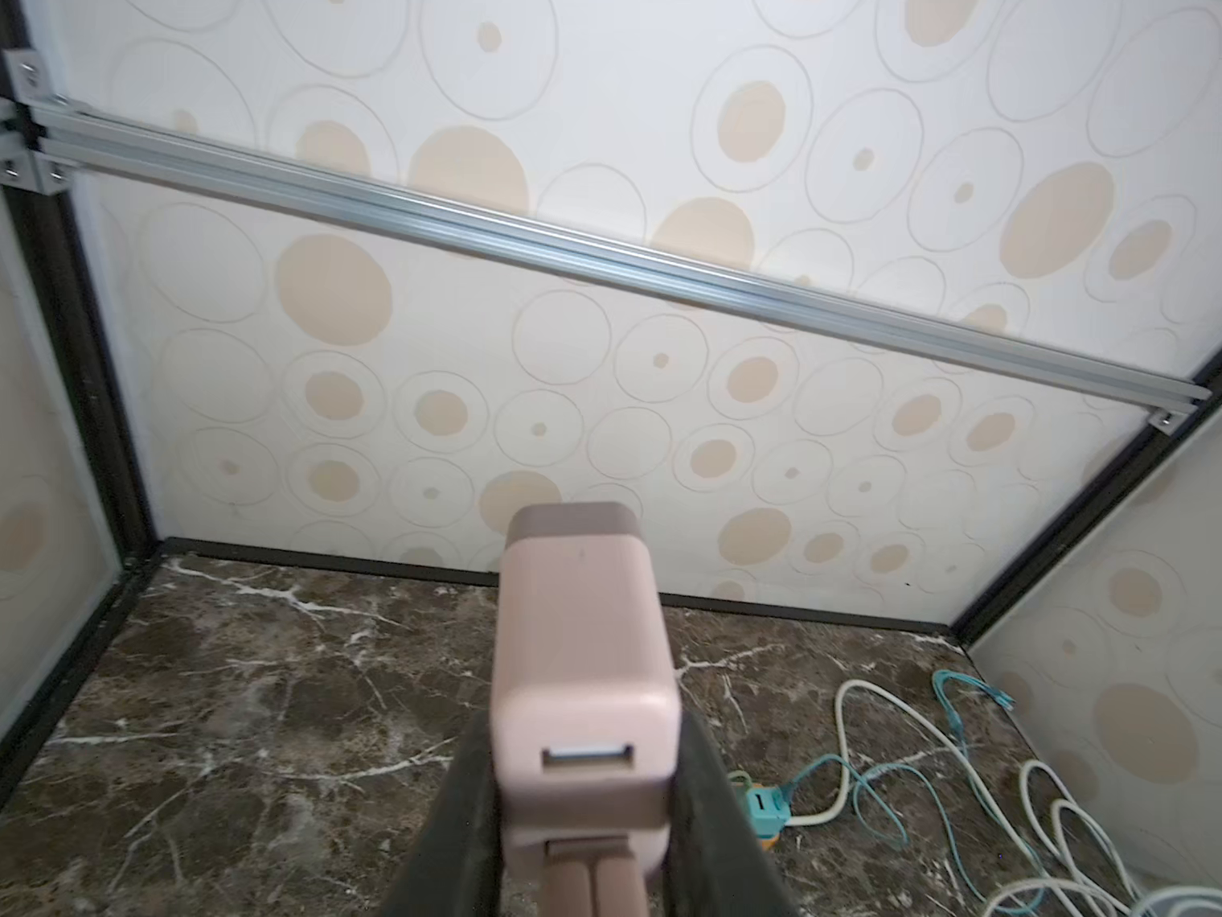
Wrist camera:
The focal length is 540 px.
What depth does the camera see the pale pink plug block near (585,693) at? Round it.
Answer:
3in
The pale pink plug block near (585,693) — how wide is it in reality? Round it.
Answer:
1in
